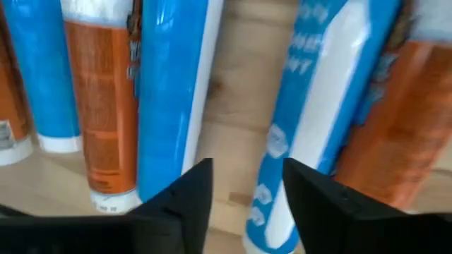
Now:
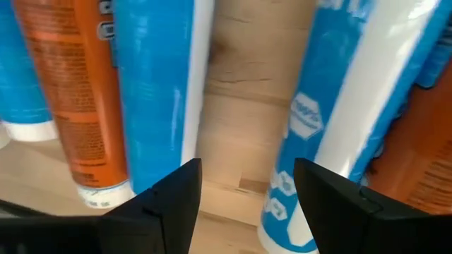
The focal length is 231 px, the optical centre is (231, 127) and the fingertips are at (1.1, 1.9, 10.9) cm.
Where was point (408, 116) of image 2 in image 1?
[351, 146]
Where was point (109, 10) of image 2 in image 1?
[137, 58]
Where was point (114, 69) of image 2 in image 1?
[135, 98]
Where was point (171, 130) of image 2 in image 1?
[175, 148]
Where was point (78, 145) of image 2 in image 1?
[99, 157]
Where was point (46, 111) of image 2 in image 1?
[76, 128]
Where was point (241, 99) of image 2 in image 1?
[231, 127]
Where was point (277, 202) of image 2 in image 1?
[257, 210]
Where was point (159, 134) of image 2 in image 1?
[165, 151]
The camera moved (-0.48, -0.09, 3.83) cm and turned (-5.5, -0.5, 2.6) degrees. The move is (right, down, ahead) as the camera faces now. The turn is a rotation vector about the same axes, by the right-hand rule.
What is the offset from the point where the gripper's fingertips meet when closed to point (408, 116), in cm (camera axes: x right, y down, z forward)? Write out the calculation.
Same point in image 1: (351, 146)
Lens distortion: small
Corrected for the turn = (351, 146) rotated by (5.5, 0.5, -2.6) degrees = (354, 118)
Shift in x = 354 − 408 = -54 px
Pixels from centre = 354 − 231 = 123 px
Depth = (focal length × move right − pixels from centre × move ahead) ÷ shift = (231 × (-0.48) − 123 × 3.83) ÷ (-54) = (-110.88 − 471.09) ÷ (-54) = -581.97 ÷ (-54) = 10.8 cm
Right of the camera = (x − centre x) × depth ÷ focal length = (408 − 231) × 10.8 ÷ 231 = 8.3 cm
Down from the camera = (y − centre y) × depth ÷ focal length = (116 − 127) × 10.8 ÷ 231 = -0.5 cm
From the fingertips = (right, down, depth) − fingertips = (8.3, -0.5, 10.8) − (1.1, 1.9, 10.9) = (7.2, -2.4, -0.1) cm
Is that point where the fingertips would close? no
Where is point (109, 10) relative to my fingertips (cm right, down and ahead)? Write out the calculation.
Same point in image 1: (137, 58)
Lens distortion: small
Corrected for the turn = (137, 58) rotated by (5.5, 0.5, -2.6) degrees = (133, 38)
Shift in y = 38 − 10 = 28 px
Pixels from centre = 38 − 127 = -89 px
Depth = (focal length × move down − pixels from centre × move ahead) ÷ shift = (231 × (-0.09) − (-89) × 3.83) ÷ 28 = (-20.79 − (-340.87)) ÷ 28 = 320.08 ÷ 28 = 11.4 cm
Right of the camera = (x − centre x) × depth ÷ focal length = (109 − 231) × 11.4 ÷ 231 = -6.0 cm
Down from the camera = (y − centre y) × depth ÷ focal length = (10 − 127) × 11.4 ÷ 231 = -5.8 cm
From the fingertips = (right, down, depth) − fingertips = (-6.0, -5.8, 11.4) − (1.1, 1.9, 10.9) = (-7.1, -7.7, 0.5) cm
Is that point where the fingertips would close? no
